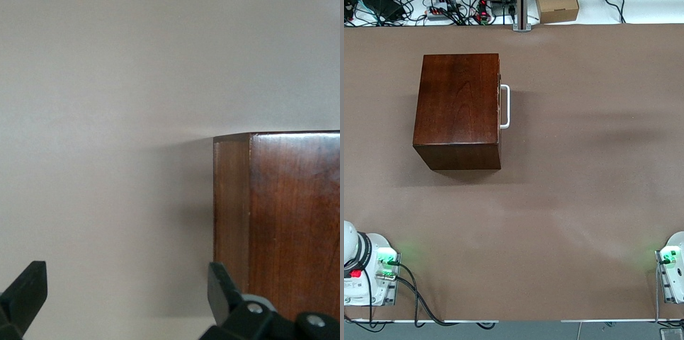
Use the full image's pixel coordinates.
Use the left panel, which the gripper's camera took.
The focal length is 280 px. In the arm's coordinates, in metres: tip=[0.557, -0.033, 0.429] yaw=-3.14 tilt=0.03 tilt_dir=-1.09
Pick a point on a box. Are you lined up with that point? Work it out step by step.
Box: at (299, 226)
Where the gripper would land: (143, 189)
Error right in the image ≈ 0.226 m
Error up in the image ≈ -0.031 m
Image right, in the arm's axes = (cos(yaw), sin(yaw)) = (cos(-3.14), sin(-3.14)) = (-1.000, -0.002)
Image up, in the arm's axes = (-sin(yaw), cos(yaw)) = (0.002, -1.000)
Move = error right · image right + error up · image up = 0.226 · (-1.000, -0.002) + (-0.031) · (0.002, -1.000) = (-0.226, 0.031) m
Goal = tip + move = (0.557, -0.033) + (-0.226, 0.031) = (0.331, -0.002) m
Length of the move = √((-0.226)² + 0.031²) = 0.228 m
Lined up (within 0.02 m)? 0.228 ≥ 0.02, so no
